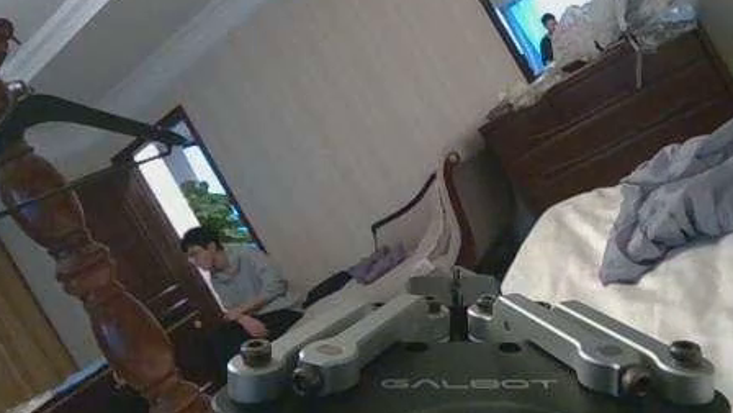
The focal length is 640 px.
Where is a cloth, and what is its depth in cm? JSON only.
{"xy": [251, 277], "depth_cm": 388.9}
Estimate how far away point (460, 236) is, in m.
3.254
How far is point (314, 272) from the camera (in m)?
4.649
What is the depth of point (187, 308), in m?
4.978
